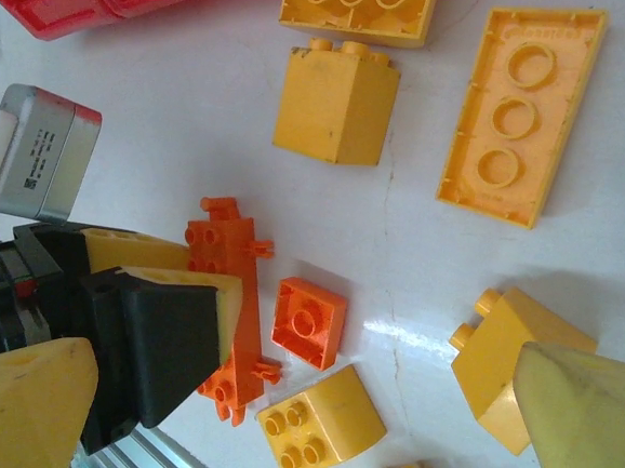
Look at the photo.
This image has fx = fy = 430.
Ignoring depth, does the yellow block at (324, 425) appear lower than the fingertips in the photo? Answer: yes
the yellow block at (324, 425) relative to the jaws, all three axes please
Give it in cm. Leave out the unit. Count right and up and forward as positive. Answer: [+0.9, -8.7, +4.8]
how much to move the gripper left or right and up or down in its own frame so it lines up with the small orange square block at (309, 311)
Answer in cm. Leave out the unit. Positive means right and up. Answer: [+0.2, -5.2]
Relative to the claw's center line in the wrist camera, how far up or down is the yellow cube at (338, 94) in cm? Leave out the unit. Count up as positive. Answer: +4.1
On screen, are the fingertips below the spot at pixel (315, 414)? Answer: no
